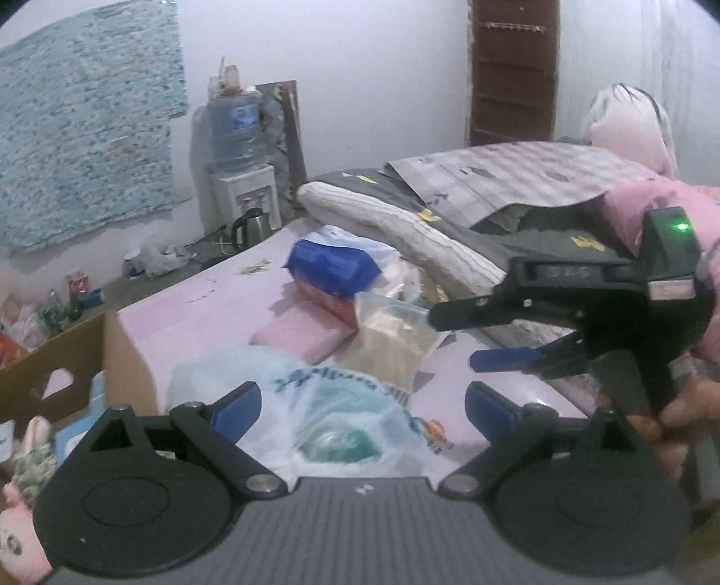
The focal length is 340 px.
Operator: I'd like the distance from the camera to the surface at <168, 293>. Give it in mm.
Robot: Approx. 529 mm.
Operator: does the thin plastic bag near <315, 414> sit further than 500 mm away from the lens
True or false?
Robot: False.
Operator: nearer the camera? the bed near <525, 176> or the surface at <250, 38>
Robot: The bed near <525, 176>.
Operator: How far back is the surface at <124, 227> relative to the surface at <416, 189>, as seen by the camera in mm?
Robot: Approx. 754 mm.
